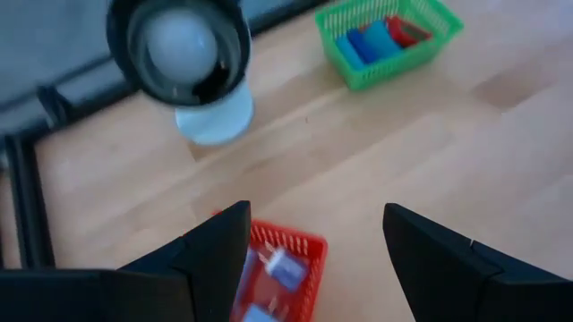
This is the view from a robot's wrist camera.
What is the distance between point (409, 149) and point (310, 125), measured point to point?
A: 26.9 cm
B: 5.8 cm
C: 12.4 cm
C

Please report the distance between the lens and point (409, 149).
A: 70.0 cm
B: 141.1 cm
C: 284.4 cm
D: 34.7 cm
D

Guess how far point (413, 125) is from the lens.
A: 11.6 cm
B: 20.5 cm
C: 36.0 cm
C

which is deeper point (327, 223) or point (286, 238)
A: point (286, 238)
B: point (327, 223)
B

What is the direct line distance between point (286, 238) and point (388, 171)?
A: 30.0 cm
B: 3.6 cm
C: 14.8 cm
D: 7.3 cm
C

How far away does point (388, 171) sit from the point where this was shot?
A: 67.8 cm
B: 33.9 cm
B

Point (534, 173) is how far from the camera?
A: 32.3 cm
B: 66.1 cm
A

